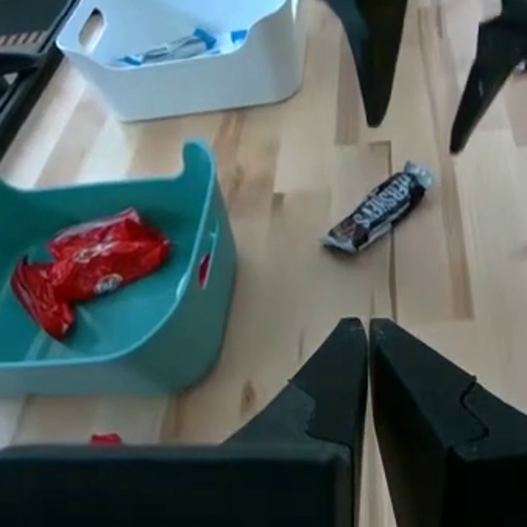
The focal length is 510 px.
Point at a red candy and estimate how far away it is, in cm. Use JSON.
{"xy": [106, 251], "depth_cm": 32.8}
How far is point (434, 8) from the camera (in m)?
0.477
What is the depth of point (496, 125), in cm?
37.0
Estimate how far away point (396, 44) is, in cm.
28.0
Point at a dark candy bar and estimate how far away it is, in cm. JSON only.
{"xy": [390, 200], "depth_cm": 33.2}
